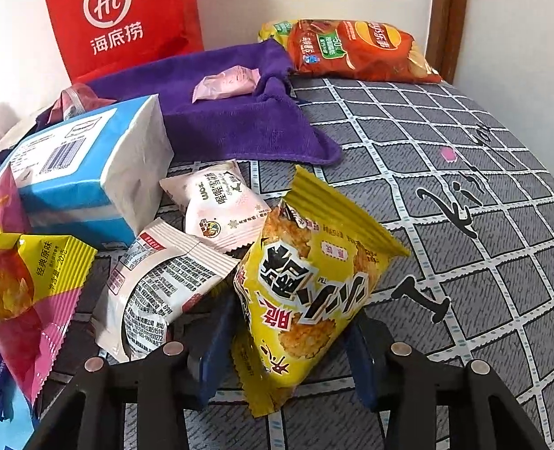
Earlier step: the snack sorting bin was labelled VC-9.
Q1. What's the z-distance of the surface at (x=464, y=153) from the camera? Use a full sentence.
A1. The surface at (x=464, y=153) appears at a camera distance of 189 millimeters.

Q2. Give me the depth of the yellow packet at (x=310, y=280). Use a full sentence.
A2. Seen from the camera, the yellow packet at (x=310, y=280) lies at a depth of 72 millimeters.

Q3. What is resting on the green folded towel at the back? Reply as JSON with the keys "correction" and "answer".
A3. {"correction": "The folded towel is purple, not green.", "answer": "A small pink packet"}

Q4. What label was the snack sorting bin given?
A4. It was labelled VC-9.

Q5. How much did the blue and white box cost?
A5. The photo doesn't show what the box cost, so I can't tell.

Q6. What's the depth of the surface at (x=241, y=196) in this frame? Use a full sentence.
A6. From the viewpoint of this photo, the surface at (x=241, y=196) is 147 millimeters away.

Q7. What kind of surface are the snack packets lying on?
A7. They are lying on a dark grey quilted fabric with a light grid pattern.

